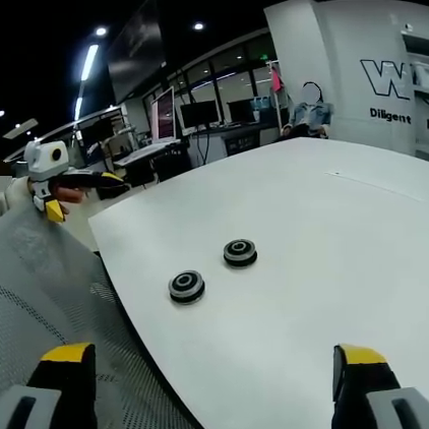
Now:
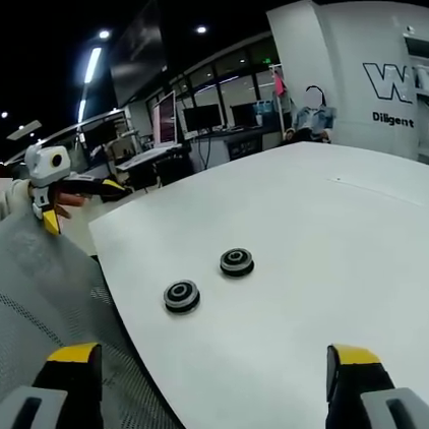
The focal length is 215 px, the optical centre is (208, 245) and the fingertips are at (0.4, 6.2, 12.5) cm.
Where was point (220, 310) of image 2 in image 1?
[224, 300]
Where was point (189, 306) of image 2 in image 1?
[194, 296]
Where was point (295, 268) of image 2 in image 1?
[297, 259]
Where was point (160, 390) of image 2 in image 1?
[169, 384]
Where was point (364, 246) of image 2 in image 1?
[364, 239]
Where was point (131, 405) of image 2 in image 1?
[135, 400]
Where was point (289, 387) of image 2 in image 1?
[295, 381]
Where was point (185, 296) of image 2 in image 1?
[190, 286]
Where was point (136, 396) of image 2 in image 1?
[141, 392]
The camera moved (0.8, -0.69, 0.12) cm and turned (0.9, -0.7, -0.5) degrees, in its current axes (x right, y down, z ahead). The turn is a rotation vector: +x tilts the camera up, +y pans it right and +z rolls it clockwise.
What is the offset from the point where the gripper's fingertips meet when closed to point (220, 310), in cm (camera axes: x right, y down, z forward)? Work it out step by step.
In image 1: (224, 300)
Lens distortion: small
Corrected for the turn = (224, 300) rotated by (-0.9, 0.7, 0.5) degrees = (226, 304)
Parallax in x = 226 - 220 = 6 px, too small to triangulate
Estimated depth ~ 23.3 cm
Right of the camera ~ 1.3 cm
Down from the camera ~ 7.2 cm
Offset = (right, down, depth) - fingertips = (1.3, 7.2, 23.3) - (0.4, 6.2, 12.5) = (0.9, 1.0, 10.8) cm
Between the fingers? no
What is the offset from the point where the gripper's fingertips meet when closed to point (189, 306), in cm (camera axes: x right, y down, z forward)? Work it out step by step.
In image 1: (194, 296)
Lens distortion: small
Corrected for the turn = (194, 296) rotated by (-0.9, 0.7, 0.5) degrees = (196, 299)
Parallax in x = 196 - 189 = 7 px, too small to triangulate
Estimated depth ~ 23.2 cm
Right of the camera = (x - centre x) * depth / focal length = (189 - 208) * 23.2 / 215 = -2.1 cm
Down from the camera = (y - centre y) * depth / focal length = (306 - 245) * 23.2 / 215 = 6.6 cm
Offset = (right, down, depth) - fingertips = (-2.1, 6.6, 23.2) - (0.4, 6.2, 12.5) = (-2.5, 0.4, 10.7) cm
Between the fingers? no
